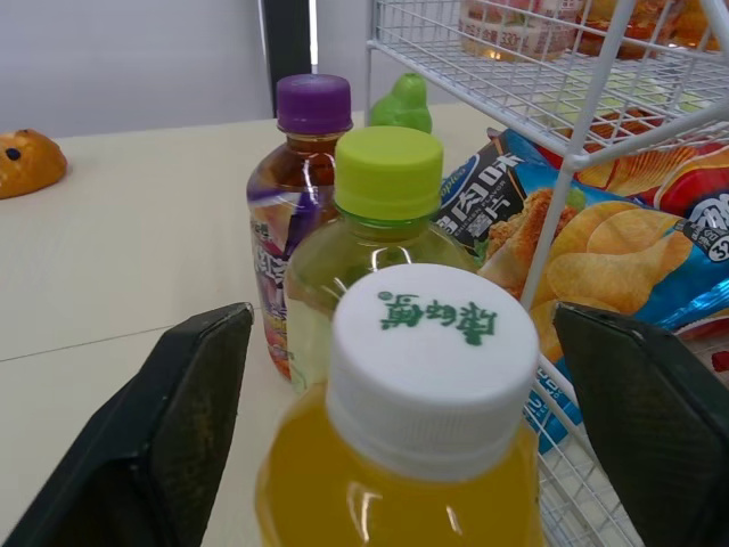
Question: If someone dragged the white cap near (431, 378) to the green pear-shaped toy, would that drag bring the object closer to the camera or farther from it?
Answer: farther

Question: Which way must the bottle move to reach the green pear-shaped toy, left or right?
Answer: right

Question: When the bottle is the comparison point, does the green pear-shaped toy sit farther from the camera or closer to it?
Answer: farther

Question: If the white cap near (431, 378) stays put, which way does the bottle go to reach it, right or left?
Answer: right

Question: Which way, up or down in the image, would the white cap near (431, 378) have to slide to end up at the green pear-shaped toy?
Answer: up

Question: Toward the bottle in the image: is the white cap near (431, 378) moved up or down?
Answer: up

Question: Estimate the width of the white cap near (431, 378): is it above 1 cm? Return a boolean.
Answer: true

